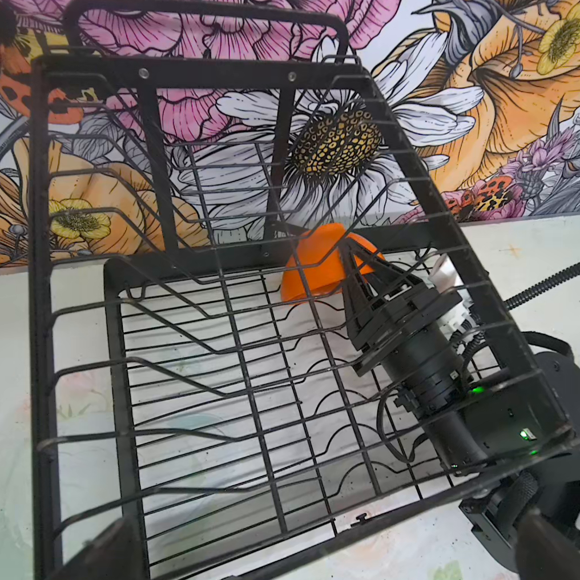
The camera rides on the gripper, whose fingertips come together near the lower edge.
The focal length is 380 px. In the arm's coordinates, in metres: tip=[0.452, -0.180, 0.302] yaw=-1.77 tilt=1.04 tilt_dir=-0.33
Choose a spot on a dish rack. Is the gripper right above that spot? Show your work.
Dish rack: at (231, 424)
Spot straight below the gripper: (253, 571)
Gap right in the image ≈ -0.034 m
Gap up in the image ≈ 0.119 m
Image right, in the arm's axes = (cos(yaw), sin(yaw)) = (cos(-1.77), sin(-1.77)) = (-0.198, -0.980)
Image up, in the arm's axes = (-sin(yaw), cos(yaw)) = (0.980, -0.198)
Move = gap right * image right + gap up * image up = -0.034 * (-0.198, -0.980) + 0.119 * (0.980, -0.198) = (0.123, 0.010) m
Target = tip + move = (0.452, -0.180) + (0.123, 0.010) = (0.575, -0.170) m
Distance to move = sqrt(0.123^2 + 0.010^2) = 0.123 m
Lined up (within 0.02 m)? 0.123 >= 0.02, so no
